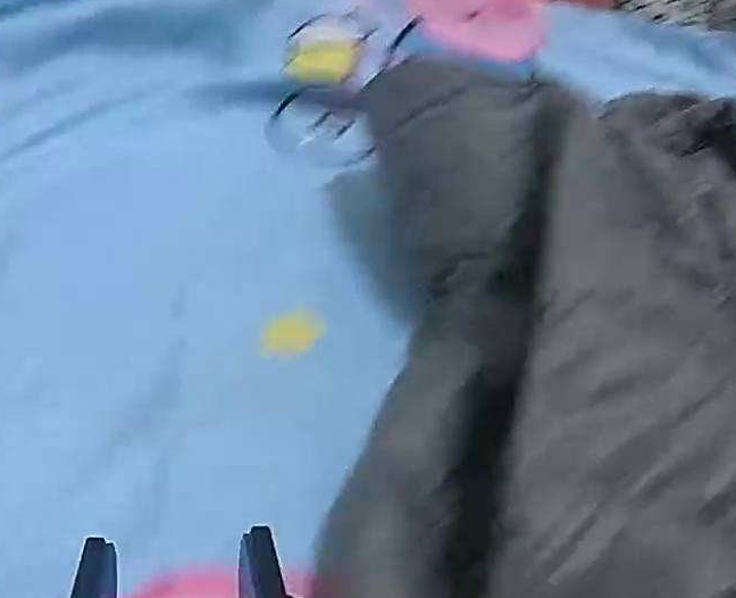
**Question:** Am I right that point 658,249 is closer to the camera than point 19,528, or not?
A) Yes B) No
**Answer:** B

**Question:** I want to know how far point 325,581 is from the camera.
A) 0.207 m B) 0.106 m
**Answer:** A

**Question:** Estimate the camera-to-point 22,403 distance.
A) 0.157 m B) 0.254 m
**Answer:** B

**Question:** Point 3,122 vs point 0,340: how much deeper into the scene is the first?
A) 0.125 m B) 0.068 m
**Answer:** A

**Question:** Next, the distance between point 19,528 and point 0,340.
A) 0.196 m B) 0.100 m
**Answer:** B

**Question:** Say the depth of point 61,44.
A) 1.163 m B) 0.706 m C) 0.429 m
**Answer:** C

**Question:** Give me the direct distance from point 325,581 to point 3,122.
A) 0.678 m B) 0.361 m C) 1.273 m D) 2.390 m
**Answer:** B

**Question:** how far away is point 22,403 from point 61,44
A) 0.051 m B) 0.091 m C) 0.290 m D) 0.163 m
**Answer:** C

